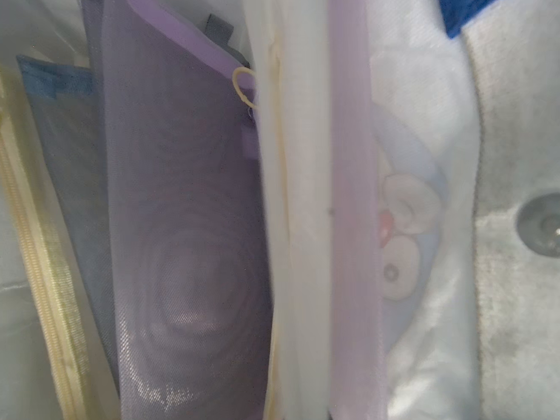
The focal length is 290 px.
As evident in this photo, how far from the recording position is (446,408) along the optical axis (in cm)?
9.2

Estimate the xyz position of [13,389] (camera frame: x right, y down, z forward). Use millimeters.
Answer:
(-119, 76, 139)

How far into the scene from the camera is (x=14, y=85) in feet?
0.481

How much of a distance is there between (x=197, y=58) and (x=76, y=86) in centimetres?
5.9

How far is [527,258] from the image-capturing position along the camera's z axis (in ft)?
0.246

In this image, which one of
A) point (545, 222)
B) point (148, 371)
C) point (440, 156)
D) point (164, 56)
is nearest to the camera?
point (545, 222)

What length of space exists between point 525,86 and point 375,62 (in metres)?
0.048

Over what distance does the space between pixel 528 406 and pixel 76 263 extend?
188 mm

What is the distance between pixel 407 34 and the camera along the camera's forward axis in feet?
0.308

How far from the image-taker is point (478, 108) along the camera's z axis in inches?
3.28

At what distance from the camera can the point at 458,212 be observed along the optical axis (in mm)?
91

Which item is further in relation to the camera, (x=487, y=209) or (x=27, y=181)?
(x=27, y=181)

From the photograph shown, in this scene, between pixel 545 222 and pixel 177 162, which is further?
pixel 177 162

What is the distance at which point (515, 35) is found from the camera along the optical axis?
0.073 m

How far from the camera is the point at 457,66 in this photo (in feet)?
0.282

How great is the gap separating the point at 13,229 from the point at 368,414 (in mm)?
180

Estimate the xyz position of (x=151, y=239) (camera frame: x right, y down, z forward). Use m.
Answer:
(-0.054, 0.012, 0.127)

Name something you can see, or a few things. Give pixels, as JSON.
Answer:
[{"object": "lilac mesh pouch", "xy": [181, 221]}, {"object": "cream pencil pouch", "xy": [304, 221]}]
